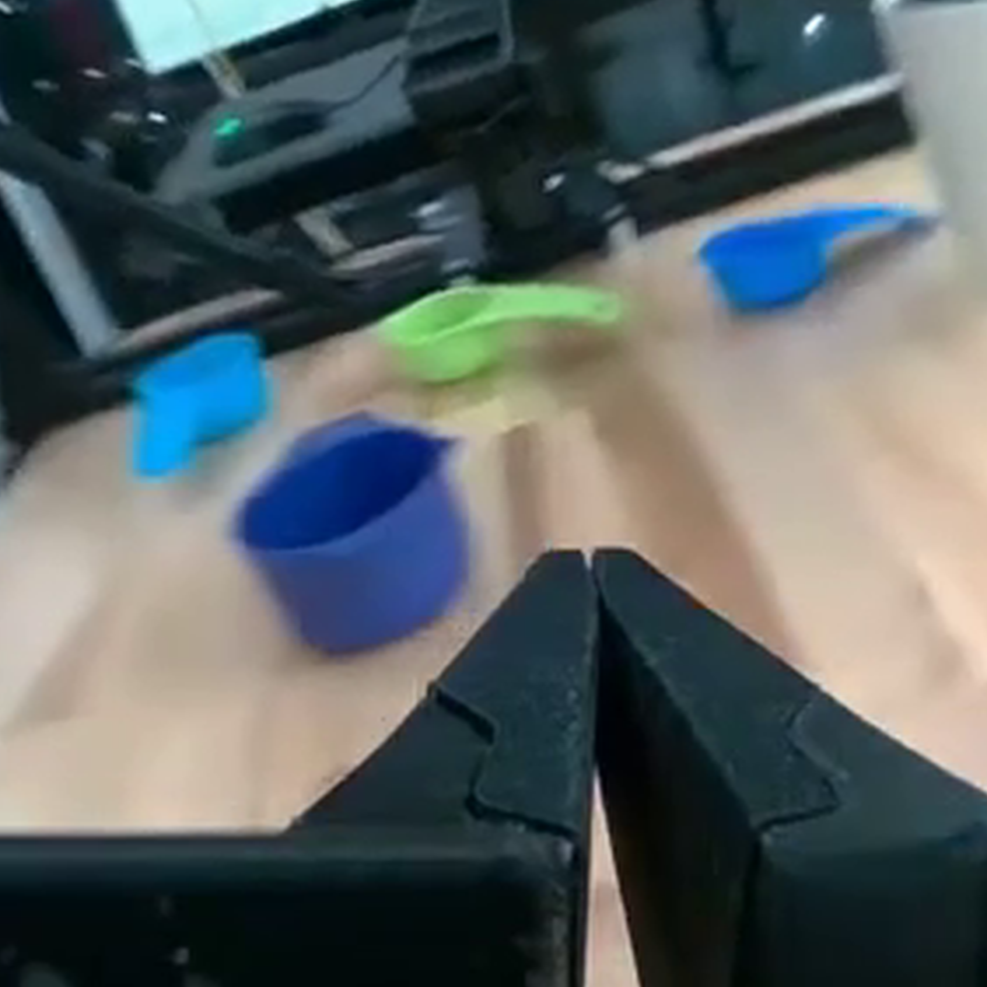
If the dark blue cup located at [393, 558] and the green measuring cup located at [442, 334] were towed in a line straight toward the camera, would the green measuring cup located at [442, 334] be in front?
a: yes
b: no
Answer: b
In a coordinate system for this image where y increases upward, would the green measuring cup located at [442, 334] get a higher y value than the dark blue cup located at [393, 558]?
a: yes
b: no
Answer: a
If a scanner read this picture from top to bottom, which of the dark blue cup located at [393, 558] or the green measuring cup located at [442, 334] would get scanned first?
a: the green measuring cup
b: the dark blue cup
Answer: a
